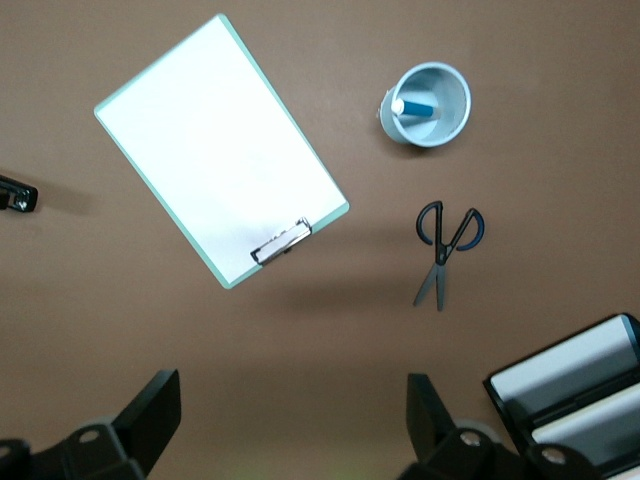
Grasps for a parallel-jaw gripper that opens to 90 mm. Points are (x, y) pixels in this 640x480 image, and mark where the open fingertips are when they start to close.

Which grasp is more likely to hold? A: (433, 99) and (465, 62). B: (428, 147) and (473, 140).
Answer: A

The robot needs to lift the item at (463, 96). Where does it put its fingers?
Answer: [[417, 108], [465, 129]]

